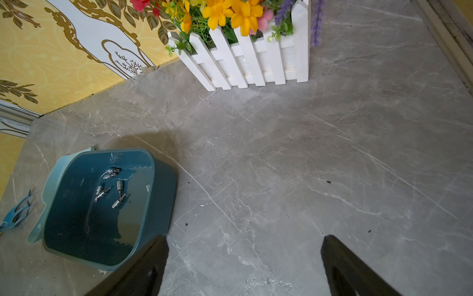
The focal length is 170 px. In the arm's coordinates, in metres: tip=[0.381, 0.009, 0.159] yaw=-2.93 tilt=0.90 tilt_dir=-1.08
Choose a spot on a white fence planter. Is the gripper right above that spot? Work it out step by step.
White fence planter: pixel (245, 63)
Where the gripper would land: (280, 230)
Error right in the picture ≈ -0.029 m
Error up in the picture ≈ 0.240 m
Picture right, in the arm's axes = (cos(yaw), sin(yaw)) = (cos(-2.93), sin(-2.93)) = (-0.978, -0.210)
Picture up, in the arm's axes = (-sin(yaw), cos(yaw)) = (0.210, -0.978)
Move = error right × picture right + error up × picture up = -0.029 × (-0.978, -0.210) + 0.240 × (0.210, -0.978) = (0.079, -0.229) m
Target = tip + move = (0.381, 0.009) + (0.079, -0.229) = (0.460, -0.220) m
Distance to move = √(0.079² + (-0.229)²) = 0.242 m
Lined up (within 0.02 m)? 0.242 ≥ 0.02, so no
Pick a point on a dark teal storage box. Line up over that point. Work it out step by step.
Dark teal storage box: pixel (96, 234)
Where the gripper would land: (280, 230)
Error right in the picture ≈ -0.371 m
Error up in the picture ≈ -0.014 m
Picture right, in the arm's axes = (cos(yaw), sin(yaw)) = (cos(-2.93), sin(-2.93)) = (-0.978, -0.210)
Picture up, in the arm's axes = (-sin(yaw), cos(yaw)) = (0.210, -0.978)
Move = error right × picture right + error up × picture up = -0.371 × (-0.978, -0.210) + (-0.014) × (0.210, -0.978) = (0.360, 0.092) m
Target = tip + move = (0.381, 0.009) + (0.360, 0.092) = (0.741, 0.101) m
Distance to move = √(0.360² + 0.092²) = 0.372 m
Lined up before the move (within 0.02 m)? 0.372 ≥ 0.02, so no
